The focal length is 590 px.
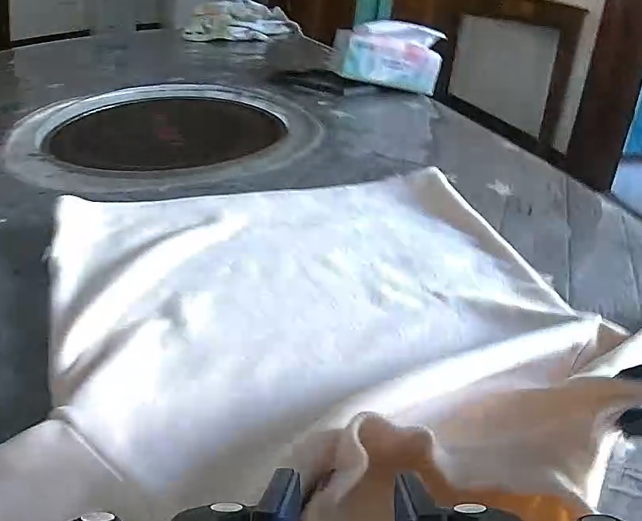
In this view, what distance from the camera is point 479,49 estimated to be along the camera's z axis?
2.628 meters

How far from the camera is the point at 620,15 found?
192.7 centimetres

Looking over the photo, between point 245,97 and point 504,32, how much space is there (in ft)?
7.187

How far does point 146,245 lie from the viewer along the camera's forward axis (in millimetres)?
348

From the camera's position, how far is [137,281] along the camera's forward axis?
1.012ft

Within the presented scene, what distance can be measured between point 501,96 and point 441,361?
8.419ft

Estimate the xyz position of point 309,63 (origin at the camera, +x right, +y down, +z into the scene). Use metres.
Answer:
(-0.019, -0.290, 0.835)

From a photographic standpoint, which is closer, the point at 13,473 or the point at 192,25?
the point at 13,473

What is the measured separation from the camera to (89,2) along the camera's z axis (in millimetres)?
3848

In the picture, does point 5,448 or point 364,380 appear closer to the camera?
point 5,448

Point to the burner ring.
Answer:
(162, 138)

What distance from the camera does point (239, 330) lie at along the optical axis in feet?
0.945

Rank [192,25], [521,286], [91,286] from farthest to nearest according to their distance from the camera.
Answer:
[192,25]
[521,286]
[91,286]

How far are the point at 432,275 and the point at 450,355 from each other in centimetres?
7.4

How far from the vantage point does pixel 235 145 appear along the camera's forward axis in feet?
1.754

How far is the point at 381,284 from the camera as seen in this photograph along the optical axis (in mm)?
336

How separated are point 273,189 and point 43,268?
0.182 metres

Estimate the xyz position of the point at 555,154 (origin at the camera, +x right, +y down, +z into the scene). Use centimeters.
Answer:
(98.1, -47.4, 234.3)
